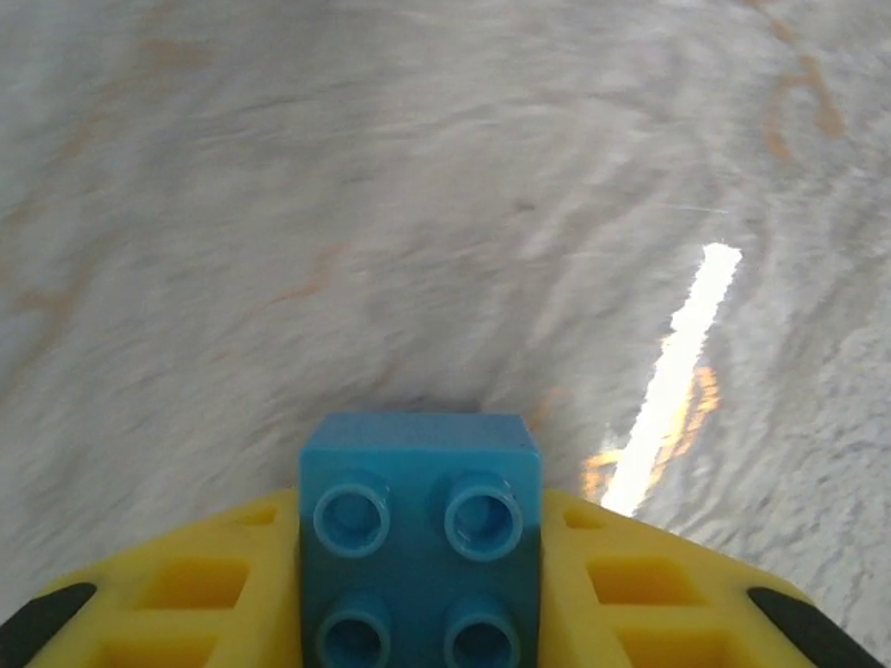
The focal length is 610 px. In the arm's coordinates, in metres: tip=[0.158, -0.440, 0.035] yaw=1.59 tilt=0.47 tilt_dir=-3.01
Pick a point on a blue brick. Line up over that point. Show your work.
Blue brick: pixel (421, 505)
Spot straight below the gripper: (418, 527)
Offset right in the picture ≈ 0.001 m
Offset up in the picture ≈ 0.009 m
Picture right, in the arm's axes = (cos(yaw), sin(yaw)) = (cos(1.59), sin(1.59)) = (-0.019, 1.000)
Picture up, in the arm's axes = (-sin(yaw), cos(yaw)) = (-1.000, -0.019)
Move = offset right × picture right + offset up × picture up = 0.001 × (-0.019, 1.000) + 0.009 × (-1.000, -0.019) = (-0.009, 0.001) m
New position = tip + move = (0.158, -0.440) + (-0.009, 0.001) = (0.149, -0.439) m
Length of the move = √((-0.009)² + 0.001²) = 0.009 m
Already lined up (within 0.02 m)? 0.009 < 0.02, so yes
